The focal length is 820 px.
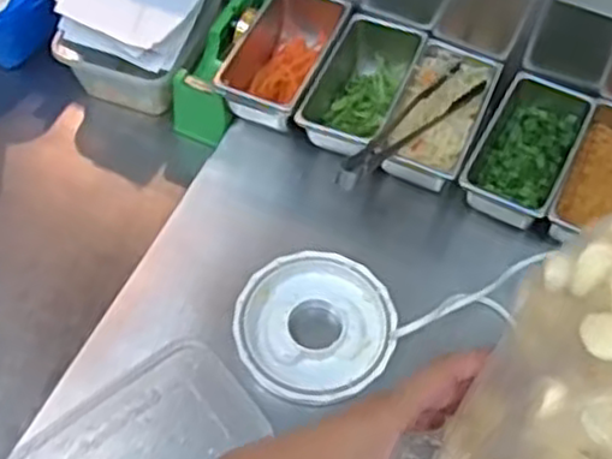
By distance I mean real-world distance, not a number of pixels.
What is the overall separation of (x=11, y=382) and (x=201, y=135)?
28.7 centimetres

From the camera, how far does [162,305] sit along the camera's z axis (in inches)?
25.94

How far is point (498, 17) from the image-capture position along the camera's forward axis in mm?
736

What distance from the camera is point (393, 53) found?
2.467 ft

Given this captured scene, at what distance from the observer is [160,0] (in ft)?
2.47

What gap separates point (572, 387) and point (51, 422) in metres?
0.42

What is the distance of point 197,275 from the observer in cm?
68.3

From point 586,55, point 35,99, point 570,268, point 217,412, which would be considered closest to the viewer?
point 570,268

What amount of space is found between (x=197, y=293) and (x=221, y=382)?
8.4cm

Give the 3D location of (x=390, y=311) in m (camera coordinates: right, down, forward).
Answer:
(0.066, 0.064, 0.635)

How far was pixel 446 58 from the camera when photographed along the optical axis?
2.383ft

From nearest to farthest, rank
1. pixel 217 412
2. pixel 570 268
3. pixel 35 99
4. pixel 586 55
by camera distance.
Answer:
pixel 570 268, pixel 217 412, pixel 586 55, pixel 35 99

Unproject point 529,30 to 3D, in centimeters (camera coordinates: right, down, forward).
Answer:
(20.1, -17.9, 73.1)

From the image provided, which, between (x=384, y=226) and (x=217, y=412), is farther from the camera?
(x=384, y=226)

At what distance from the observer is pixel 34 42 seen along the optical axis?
0.80m

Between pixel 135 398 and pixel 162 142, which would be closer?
pixel 135 398

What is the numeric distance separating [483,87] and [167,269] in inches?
12.30

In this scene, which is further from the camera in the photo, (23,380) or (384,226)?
(384,226)

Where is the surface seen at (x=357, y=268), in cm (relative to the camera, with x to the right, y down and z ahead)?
(4.1, 3.1, 65.4)

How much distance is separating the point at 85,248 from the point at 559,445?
0.49 m

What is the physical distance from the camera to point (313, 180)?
73.1 cm

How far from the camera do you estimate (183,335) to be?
2.115 feet
